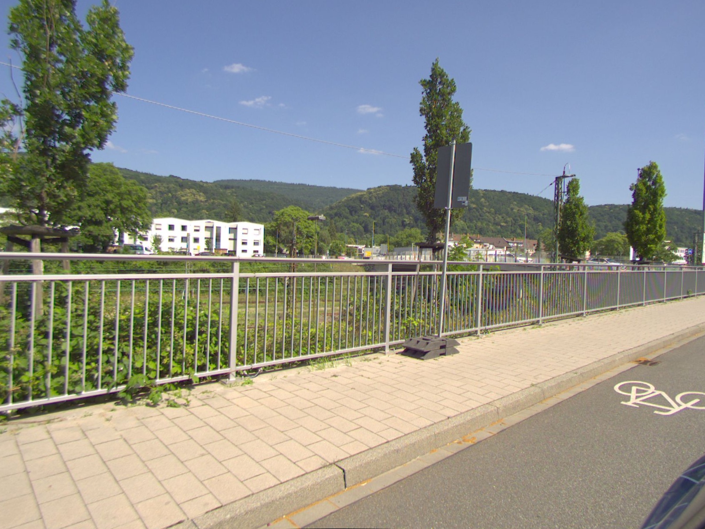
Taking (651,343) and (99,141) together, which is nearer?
(99,141)

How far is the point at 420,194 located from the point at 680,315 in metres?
7.99

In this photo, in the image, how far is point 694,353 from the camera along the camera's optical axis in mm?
7568

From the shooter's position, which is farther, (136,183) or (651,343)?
(136,183)

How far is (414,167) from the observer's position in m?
9.64

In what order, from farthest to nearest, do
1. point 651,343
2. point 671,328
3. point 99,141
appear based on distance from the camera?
point 671,328 → point 651,343 → point 99,141

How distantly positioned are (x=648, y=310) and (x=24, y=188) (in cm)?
1471

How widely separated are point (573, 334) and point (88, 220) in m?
77.1

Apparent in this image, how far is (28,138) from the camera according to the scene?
14.7ft

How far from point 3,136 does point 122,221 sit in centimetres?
8037

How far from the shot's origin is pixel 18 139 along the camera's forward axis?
4.65 metres

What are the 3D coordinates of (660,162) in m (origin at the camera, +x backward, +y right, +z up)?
(-18.42, 12.76, 4.06)

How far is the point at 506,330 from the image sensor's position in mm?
8594

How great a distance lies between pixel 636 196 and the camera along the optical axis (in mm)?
19301

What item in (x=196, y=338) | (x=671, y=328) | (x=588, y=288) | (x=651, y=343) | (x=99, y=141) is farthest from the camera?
(x=196, y=338)

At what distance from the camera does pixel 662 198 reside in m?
18.4

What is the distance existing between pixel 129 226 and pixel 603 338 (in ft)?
261

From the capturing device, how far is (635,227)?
62.3 feet

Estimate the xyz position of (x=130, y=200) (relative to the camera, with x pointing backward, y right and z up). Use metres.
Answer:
(-73.79, -38.02, 10.44)

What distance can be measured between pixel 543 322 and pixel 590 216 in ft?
20.3

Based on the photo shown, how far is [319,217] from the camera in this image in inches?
1073

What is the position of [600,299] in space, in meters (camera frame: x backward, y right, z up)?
(-11.93, 6.66, -0.90)

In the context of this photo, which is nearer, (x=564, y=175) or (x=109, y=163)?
(x=564, y=175)
